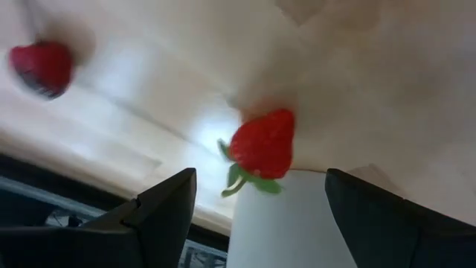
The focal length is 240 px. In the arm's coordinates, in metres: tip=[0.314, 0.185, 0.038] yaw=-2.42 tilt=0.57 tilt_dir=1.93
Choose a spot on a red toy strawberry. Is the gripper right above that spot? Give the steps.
Red toy strawberry: at (260, 149)
Spot straight below the gripper: (264, 166)
Offset right in the picture ≈ -0.003 m
Offset up in the picture ≈ 0.007 m
Picture right, in the arm's axes = (cos(yaw), sin(yaw)) = (cos(-2.42), sin(-2.42)) = (-0.751, -0.661)
Picture up, in the arm's axes = (-sin(yaw), cos(yaw)) = (0.661, -0.751)
Move = offset right × picture right + offset up × picture up = -0.003 × (-0.751, -0.661) + 0.007 × (0.661, -0.751) = (0.007, -0.003) m
Goal = tip + move = (0.314, 0.185) + (0.007, -0.003) = (0.321, 0.182) m
Distance to move = √(0.007² + (-0.003)²) = 0.008 m
Lined up (within 0.02 m)? 0.008 < 0.02, so yes
